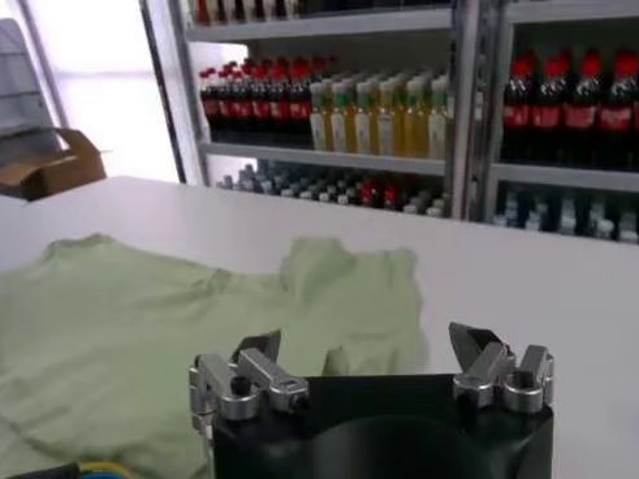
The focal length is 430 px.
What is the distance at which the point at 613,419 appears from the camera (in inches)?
11.52

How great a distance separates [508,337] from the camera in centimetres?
38.3

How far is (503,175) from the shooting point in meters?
1.042

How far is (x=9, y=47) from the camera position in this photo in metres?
2.989

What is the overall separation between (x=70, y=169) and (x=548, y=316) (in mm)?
3070

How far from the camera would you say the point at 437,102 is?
1.093 m

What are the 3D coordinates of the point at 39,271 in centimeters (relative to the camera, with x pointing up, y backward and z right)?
(-4.3, -61.0, -37.4)

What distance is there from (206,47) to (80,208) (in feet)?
5.370

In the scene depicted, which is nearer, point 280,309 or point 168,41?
point 280,309

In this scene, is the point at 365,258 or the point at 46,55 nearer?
the point at 365,258

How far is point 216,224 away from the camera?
2.280ft

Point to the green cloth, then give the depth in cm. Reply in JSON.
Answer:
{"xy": [156, 326], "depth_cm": 46.2}

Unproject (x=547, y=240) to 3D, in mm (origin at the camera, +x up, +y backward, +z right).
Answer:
(-1, -537, 297)

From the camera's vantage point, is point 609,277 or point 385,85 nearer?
point 609,277

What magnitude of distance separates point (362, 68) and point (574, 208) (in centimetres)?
82.8

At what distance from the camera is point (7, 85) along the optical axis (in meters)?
3.026

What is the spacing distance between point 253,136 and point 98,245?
870 mm

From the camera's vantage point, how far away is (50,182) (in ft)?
9.035
